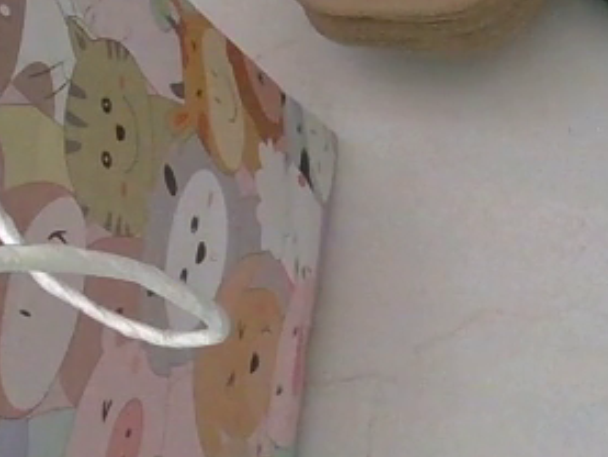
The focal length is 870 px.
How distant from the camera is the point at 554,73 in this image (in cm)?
38.5

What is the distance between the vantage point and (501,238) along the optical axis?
376 millimetres

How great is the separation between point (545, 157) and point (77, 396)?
0.239 meters

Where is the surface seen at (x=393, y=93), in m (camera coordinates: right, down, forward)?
(0.041, -0.063, 0.408)

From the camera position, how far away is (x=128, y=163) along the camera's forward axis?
228 millimetres

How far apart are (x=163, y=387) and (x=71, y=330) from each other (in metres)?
0.055

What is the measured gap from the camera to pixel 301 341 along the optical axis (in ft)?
1.179

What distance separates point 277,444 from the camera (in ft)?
1.142

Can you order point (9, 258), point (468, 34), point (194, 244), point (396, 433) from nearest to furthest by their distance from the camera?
1. point (9, 258)
2. point (194, 244)
3. point (468, 34)
4. point (396, 433)

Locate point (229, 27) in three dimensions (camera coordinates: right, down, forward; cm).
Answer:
(-4.0, -10.5, 44.8)

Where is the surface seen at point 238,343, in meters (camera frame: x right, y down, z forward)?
(-0.023, 0.039, 0.297)

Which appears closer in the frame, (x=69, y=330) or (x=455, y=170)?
(x=69, y=330)

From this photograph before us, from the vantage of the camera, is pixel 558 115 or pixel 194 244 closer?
pixel 194 244

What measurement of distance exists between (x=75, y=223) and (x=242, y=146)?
0.105 meters

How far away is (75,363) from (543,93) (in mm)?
252

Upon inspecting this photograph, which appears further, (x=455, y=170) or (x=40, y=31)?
(x=455, y=170)

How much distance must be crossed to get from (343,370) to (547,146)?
12.8 centimetres

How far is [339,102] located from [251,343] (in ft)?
0.502

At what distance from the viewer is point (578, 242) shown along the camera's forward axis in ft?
1.200

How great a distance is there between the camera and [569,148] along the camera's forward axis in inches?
14.78

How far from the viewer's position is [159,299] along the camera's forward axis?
0.771 feet

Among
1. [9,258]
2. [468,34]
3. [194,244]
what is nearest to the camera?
[9,258]

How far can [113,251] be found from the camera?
0.220 metres
